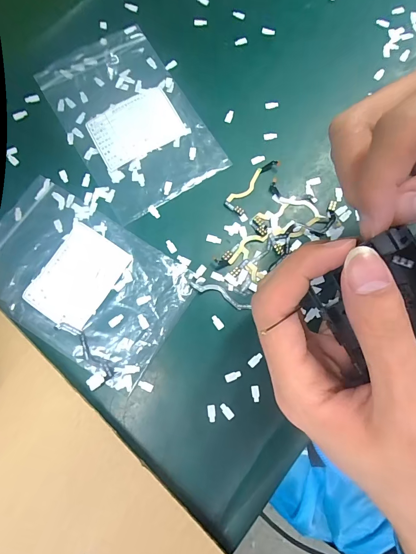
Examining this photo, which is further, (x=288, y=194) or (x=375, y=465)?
(x=288, y=194)

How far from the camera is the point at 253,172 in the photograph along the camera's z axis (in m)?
0.259

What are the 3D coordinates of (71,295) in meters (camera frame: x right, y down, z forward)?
(-0.100, 0.013, 0.238)

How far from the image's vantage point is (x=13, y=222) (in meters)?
0.251

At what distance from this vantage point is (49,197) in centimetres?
25.5

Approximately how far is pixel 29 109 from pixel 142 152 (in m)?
0.103

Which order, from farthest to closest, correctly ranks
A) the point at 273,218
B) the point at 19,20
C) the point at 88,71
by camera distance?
the point at 19,20 > the point at 88,71 > the point at 273,218

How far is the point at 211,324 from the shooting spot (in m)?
0.235

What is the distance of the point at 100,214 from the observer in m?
0.252

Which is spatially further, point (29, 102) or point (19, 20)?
point (19, 20)

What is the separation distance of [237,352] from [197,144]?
165 millimetres

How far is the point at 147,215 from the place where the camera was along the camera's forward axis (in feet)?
0.824

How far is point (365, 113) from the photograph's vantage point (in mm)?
143

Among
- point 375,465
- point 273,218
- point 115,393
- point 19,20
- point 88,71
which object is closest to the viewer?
point 375,465

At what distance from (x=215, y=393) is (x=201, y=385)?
0.44 inches

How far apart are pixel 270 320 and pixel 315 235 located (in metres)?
0.133

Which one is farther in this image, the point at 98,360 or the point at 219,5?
the point at 219,5

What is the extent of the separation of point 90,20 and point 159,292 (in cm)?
24.4

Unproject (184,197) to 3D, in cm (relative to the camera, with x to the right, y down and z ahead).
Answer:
(-1.9, -6.2, 25.4)

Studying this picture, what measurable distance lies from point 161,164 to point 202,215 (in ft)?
0.180

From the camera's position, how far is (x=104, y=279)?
9.47 inches

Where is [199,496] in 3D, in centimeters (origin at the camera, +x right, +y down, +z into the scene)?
(-0.6, 14.3, 21.0)

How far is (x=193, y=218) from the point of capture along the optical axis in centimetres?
25.1
